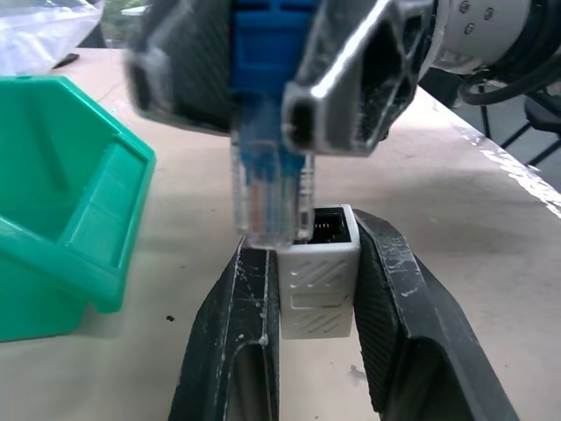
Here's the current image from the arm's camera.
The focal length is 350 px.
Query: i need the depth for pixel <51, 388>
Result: The camera is 115 millimeters from pixel <51, 388>.
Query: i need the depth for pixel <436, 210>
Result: The camera is 205 millimeters from pixel <436, 210>.
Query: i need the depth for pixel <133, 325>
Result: The camera is 135 millimeters from pixel <133, 325>.
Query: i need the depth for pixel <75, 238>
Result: The camera is 124 millimeters from pixel <75, 238>.
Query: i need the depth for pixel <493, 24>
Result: The camera is 169 millimeters from pixel <493, 24>.
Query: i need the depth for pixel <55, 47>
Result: The camera is 404 millimeters from pixel <55, 47>.
